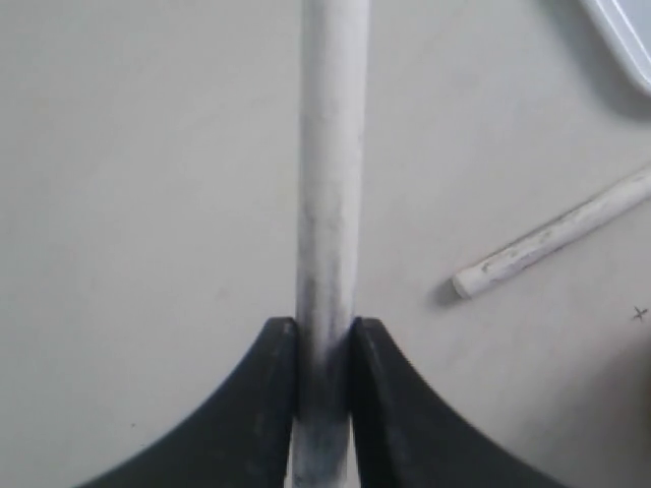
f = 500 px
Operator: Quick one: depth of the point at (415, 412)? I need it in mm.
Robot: Around 78 mm.
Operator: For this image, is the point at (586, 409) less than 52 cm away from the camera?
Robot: Yes.
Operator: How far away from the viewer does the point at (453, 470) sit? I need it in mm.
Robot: The depth is 62 mm.
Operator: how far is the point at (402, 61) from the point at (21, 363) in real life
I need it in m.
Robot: ~0.269 m
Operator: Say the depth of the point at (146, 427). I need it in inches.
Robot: I'd estimate 11.0 in.
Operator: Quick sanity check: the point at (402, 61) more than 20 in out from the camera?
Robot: No.
